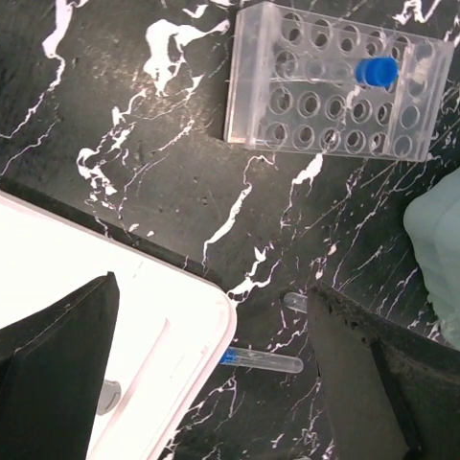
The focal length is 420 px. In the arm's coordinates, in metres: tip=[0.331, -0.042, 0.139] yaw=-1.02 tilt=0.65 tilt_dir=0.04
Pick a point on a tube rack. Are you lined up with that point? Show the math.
Tube rack: at (334, 86)
Going straight down, the gripper lands at: (144, 204)
Offset right in the picture: about 0.107 m
Offset up in the picture: about 0.069 m
Picture right, in the arm's axes = (cos(yaw), sin(yaw)) = (cos(-1.02), sin(-1.02)) = (0.523, -0.852)
Picture up, in the arm's axes = (-sin(yaw), cos(yaw)) = (0.852, 0.523)
Move = offset right * picture right + offset up * picture up = 0.107 * (0.523, -0.852) + 0.069 * (0.852, 0.523) = (0.115, -0.055) m
New position = tip + move = (0.331, -0.042) + (0.115, -0.055) = (0.446, -0.097) m
Distance to move = sqrt(0.115^2 + (-0.055)^2) = 0.127 m
Lined up (within 0.02 m)? 0.127 >= 0.02, so no
